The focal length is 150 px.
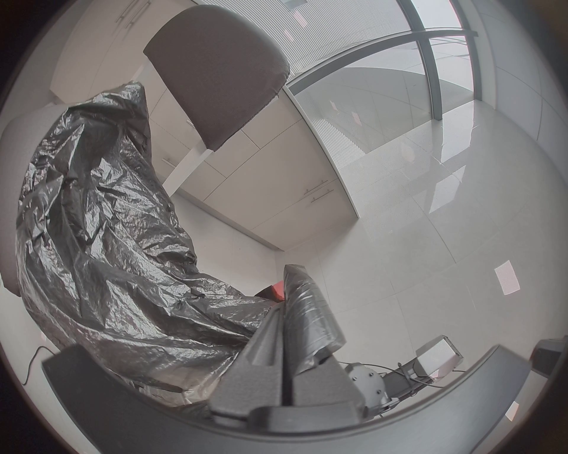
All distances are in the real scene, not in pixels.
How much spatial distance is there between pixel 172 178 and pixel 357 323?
1056 mm

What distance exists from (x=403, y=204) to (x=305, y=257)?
31.81 inches

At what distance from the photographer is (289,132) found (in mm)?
575

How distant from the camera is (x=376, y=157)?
3.832 ft

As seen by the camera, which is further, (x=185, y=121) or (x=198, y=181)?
(x=198, y=181)

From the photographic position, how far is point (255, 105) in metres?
0.199

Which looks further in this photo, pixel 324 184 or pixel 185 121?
pixel 324 184

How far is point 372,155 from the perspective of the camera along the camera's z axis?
47.31 inches

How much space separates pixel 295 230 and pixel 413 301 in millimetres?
869

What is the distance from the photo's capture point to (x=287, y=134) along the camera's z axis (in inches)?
22.81

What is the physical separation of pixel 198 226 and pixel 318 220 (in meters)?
0.777

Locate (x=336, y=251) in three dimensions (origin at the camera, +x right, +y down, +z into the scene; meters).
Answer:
(0.375, 0.166, 1.041)

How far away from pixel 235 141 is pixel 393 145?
136.2 cm

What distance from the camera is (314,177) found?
2.518 feet

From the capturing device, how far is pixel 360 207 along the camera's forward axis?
1.076 m

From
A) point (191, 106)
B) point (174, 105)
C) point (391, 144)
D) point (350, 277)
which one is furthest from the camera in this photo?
point (391, 144)

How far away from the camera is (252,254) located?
1.143m

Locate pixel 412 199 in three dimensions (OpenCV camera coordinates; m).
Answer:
(0.878, -0.194, 0.844)

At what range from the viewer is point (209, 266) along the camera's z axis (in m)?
0.788

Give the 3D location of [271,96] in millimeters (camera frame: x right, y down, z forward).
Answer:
(-20, -208, 196)

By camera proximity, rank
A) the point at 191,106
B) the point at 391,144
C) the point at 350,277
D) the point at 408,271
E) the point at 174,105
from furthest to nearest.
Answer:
1. the point at 391,144
2. the point at 350,277
3. the point at 408,271
4. the point at 174,105
5. the point at 191,106

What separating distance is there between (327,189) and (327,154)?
0.213m

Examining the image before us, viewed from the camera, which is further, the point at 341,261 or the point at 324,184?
the point at 341,261
